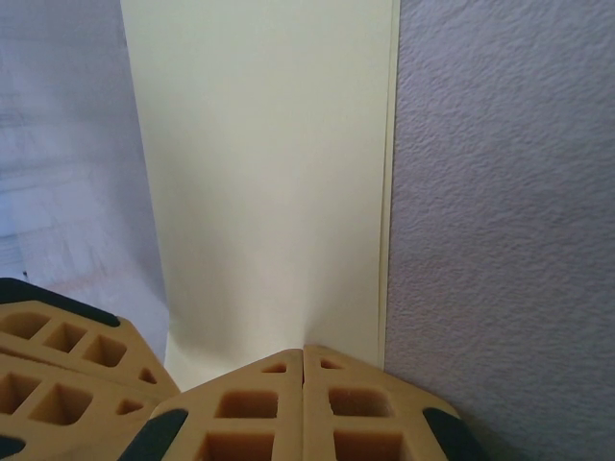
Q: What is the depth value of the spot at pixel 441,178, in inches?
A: 2.0
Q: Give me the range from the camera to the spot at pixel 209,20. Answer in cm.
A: 8.0
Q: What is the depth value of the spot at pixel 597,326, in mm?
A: 43
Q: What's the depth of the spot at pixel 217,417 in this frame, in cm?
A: 6.2
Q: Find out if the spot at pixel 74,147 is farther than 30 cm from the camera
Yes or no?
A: no
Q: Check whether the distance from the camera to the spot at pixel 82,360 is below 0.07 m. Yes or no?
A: no
